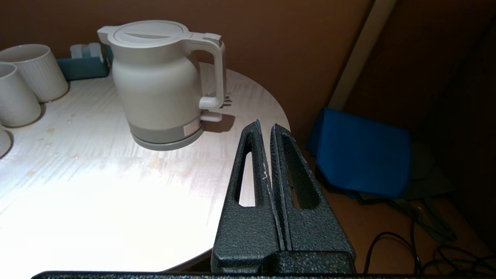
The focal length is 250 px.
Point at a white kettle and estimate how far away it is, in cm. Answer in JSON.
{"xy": [154, 77], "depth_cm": 34.3}
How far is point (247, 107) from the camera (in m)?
0.52
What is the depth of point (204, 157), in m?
0.41
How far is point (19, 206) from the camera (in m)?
0.34
